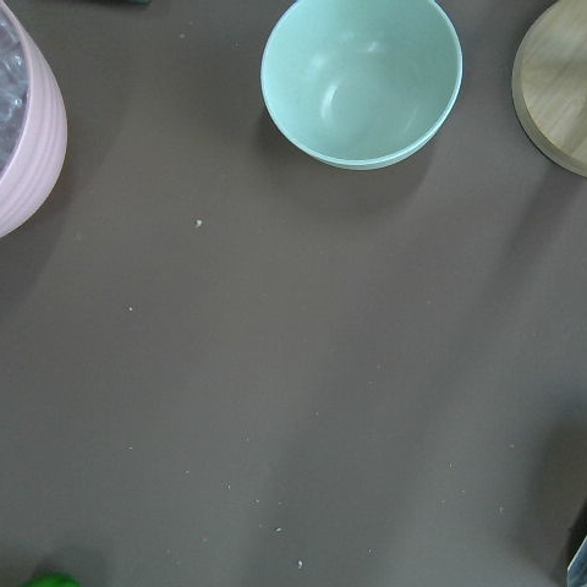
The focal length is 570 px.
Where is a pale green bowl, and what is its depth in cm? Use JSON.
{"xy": [362, 73], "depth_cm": 42.5}
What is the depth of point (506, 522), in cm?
37.9
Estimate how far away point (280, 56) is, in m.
0.39
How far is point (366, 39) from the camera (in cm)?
41.5
